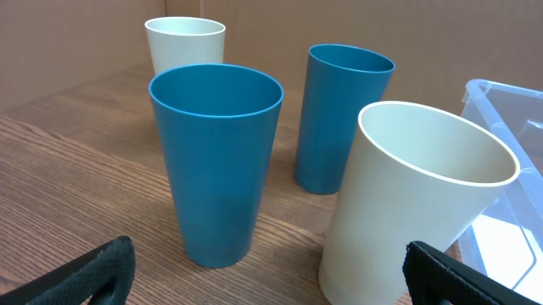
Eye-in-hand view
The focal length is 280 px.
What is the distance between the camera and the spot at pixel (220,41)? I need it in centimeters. It's 32.6 centimeters away.
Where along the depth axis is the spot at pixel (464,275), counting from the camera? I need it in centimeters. It's roughly 6.9 centimeters from the lens.
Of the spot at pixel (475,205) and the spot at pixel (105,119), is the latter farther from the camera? yes
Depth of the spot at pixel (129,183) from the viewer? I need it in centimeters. 33.3 centimeters.
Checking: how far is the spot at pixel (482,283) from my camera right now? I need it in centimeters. The depth is 6.5 centimeters.
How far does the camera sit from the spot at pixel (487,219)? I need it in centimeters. 34.8 centimeters.
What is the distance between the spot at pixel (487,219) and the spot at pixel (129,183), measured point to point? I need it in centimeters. About 45.1 centimeters.
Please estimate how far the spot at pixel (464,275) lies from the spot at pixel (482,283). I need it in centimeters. roughly 0.4 centimeters
